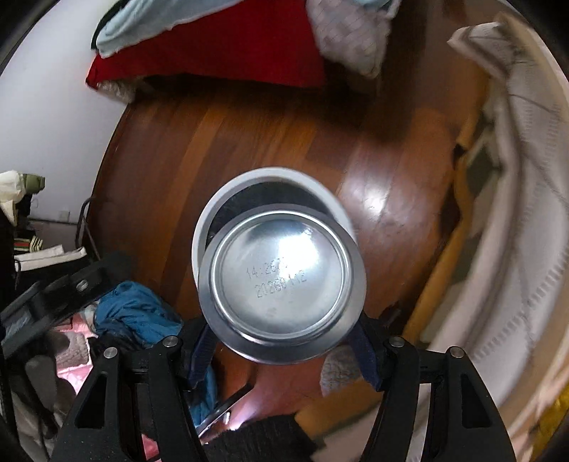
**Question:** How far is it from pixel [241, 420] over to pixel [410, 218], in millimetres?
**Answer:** About 889 mm, straight-line.

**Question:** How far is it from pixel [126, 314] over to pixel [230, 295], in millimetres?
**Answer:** About 712 mm, straight-line.

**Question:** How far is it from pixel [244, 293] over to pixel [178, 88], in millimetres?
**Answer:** About 1310 mm, straight-line.

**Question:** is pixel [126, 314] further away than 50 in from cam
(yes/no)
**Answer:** no

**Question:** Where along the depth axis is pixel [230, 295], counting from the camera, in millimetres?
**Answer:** Somewhere near 89 mm.

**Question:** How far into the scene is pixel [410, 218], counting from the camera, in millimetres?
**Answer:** Close to 477 mm.

